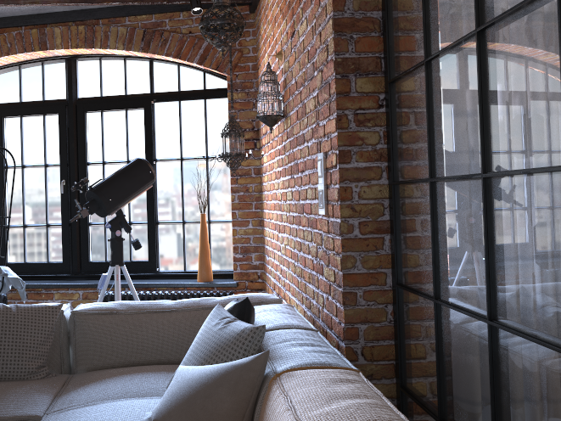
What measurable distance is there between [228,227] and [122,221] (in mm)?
39031

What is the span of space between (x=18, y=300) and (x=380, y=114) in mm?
4313

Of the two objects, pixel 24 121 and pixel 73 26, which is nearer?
pixel 73 26

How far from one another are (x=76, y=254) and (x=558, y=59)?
17.4ft

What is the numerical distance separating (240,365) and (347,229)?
0.74m

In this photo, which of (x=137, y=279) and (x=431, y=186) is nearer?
(x=431, y=186)

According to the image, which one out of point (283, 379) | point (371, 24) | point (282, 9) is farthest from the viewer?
point (282, 9)

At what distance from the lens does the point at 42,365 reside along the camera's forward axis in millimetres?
3364

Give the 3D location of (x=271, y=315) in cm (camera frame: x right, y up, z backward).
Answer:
(-4, -45, -324)

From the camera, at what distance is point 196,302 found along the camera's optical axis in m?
3.67

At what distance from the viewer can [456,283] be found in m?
2.22

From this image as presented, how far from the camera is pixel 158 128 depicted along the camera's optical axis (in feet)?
144

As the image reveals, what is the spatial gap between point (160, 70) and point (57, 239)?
1159 centimetres

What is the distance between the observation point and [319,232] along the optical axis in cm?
330

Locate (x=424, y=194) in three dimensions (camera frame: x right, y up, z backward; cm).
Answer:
(47, 5, -248)

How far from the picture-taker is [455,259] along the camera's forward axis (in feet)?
7.29

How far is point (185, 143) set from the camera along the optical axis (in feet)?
144

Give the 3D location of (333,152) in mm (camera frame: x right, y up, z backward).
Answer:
(205, 225, -2910)

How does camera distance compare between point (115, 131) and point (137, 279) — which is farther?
point (115, 131)

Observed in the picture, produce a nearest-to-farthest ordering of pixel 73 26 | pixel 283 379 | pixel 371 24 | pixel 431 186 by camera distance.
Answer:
pixel 283 379, pixel 431 186, pixel 371 24, pixel 73 26

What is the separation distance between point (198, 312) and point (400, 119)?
1.47 m

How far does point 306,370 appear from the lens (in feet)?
7.29

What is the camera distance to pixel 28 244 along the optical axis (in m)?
42.6
